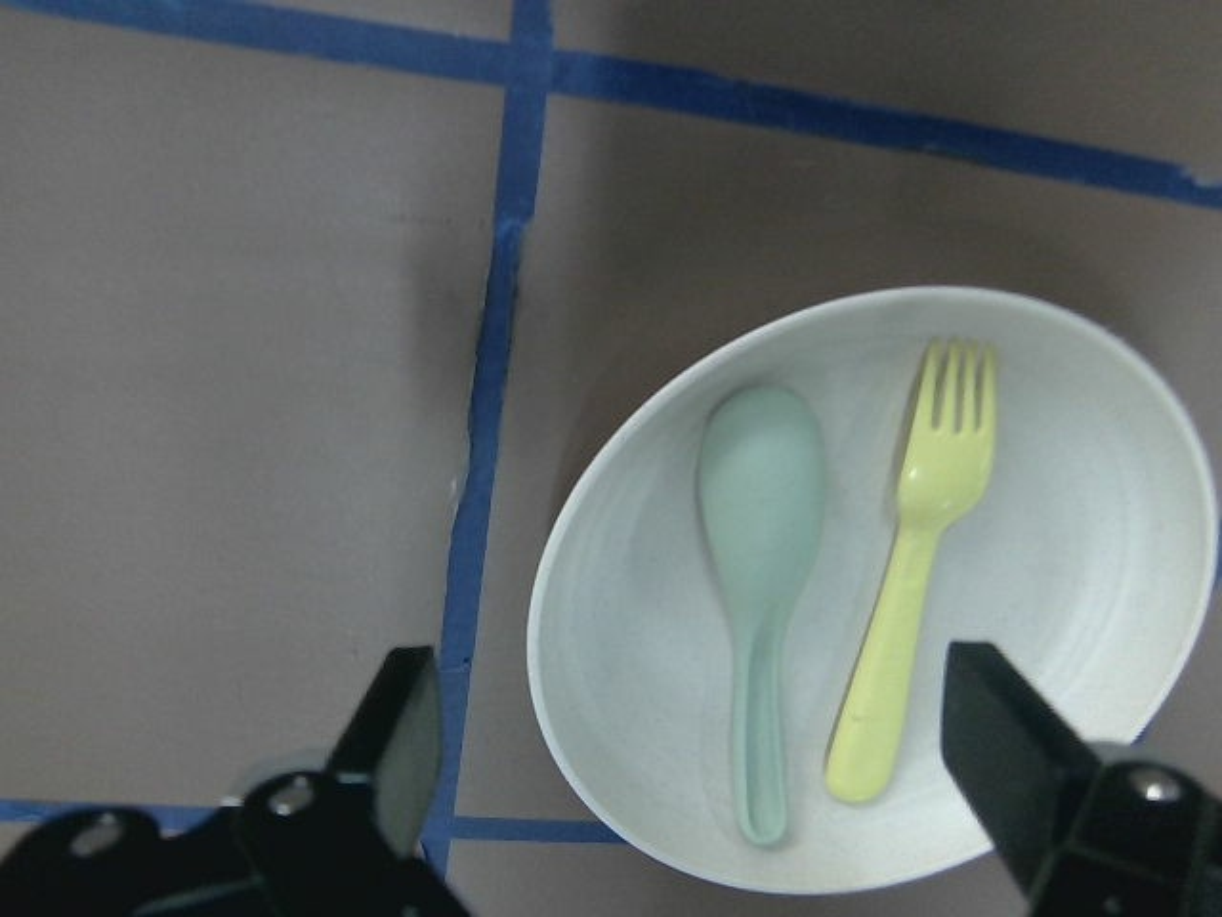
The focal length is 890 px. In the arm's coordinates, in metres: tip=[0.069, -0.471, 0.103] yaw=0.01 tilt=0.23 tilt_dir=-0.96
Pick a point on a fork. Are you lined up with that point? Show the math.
Fork: at (948, 457)
Going straight down, the gripper lands at: (633, 478)
Gap right in the image ≈ 0.086 m
Gap up in the image ≈ 0.001 m
Image right, in the arm's axes = (cos(yaw), sin(yaw)) = (cos(0.01), sin(0.01)) = (1.000, 0.010)
Image up, in the arm's axes = (-sin(yaw), cos(yaw)) = (-0.010, 1.000)
Move = gap right × image right + gap up × image up = 0.086 × (1.000, 0.010) + 0.001 × (-0.010, 1.000) = (0.086, 0.002) m
Target = tip + move = (0.069, -0.471) + (0.086, 0.002) = (0.155, -0.469) m
Distance to move = √(0.086² + 0.002²) = 0.086 m
Lined up (within 0.02 m)? 0.086 ≥ 0.02, so no
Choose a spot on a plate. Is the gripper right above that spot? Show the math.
Plate: at (1079, 564)
Going straight down, the gripper lands at: (633, 478)
Gap right in the image ≈ 0.141 m
Gap up in the image ≈ -0.044 m
Image right, in the arm's axes = (cos(yaw), sin(yaw)) = (cos(0.01), sin(0.01)) = (1.000, 0.010)
Image up, in the arm's axes = (-sin(yaw), cos(yaw)) = (-0.010, 1.000)
Move = gap right × image right + gap up × image up = 0.141 × (1.000, 0.010) + (-0.044) × (-0.010, 1.000) = (0.141, -0.043) m
Target = tip + move = (0.069, -0.471) + (0.141, -0.043) = (0.210, -0.514) m
Distance to move = √(0.141² + (-0.043)²) = 0.147 m
Lined up (within 0.02 m)? 0.147 ≥ 0.02, so no
